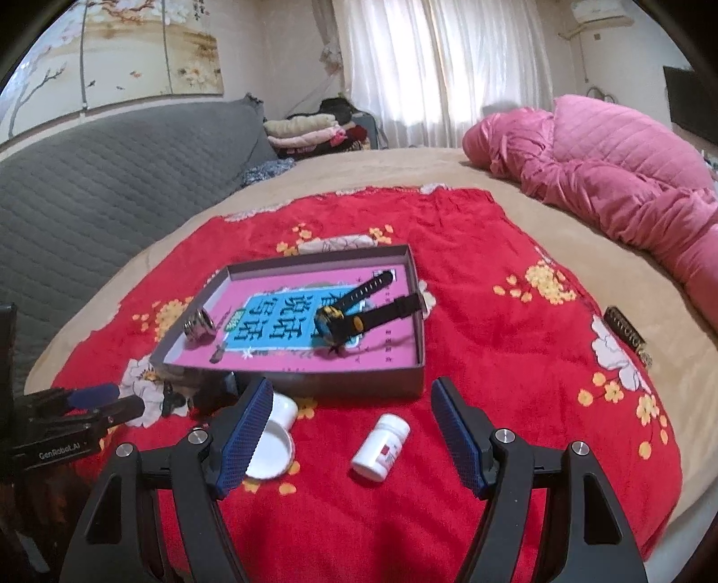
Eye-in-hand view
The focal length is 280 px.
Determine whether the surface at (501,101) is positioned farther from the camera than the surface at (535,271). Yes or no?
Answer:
Yes.
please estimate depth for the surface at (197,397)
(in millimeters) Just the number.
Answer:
233
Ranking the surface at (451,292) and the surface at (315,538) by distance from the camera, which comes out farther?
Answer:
surface at (451,292)
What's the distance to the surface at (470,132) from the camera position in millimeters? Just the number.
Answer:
898
